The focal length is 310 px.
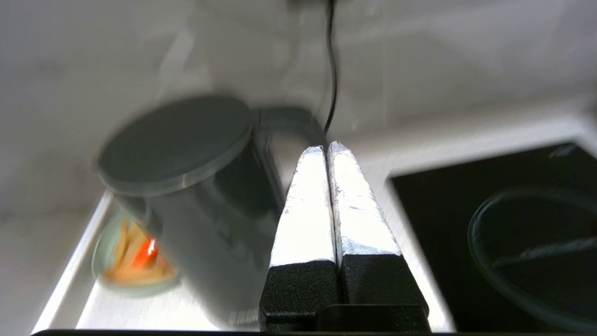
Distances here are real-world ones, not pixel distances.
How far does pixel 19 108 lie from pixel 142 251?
9.76 inches

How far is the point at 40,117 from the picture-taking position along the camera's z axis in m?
0.439

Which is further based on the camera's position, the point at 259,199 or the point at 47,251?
the point at 47,251

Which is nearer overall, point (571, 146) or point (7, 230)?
point (7, 230)

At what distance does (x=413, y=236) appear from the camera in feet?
1.389

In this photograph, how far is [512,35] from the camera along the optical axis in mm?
459

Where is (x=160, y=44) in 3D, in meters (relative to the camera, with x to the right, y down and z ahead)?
(-0.184, -0.165, 0.417)

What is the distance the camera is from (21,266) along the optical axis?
37.2 centimetres

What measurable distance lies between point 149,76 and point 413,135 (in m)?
0.427

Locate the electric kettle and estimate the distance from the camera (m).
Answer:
[191, 187], 0.223 m

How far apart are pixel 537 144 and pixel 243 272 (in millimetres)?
509

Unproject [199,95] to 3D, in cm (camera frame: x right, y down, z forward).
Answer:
(-9.4, -6.9, 29.7)

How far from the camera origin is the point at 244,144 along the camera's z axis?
0.773ft

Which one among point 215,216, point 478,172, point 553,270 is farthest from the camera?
point 478,172

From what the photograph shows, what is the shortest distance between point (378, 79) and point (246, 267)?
341mm

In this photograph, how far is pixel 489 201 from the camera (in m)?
0.442

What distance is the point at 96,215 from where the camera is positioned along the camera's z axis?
508 millimetres

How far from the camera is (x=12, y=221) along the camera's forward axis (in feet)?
1.216
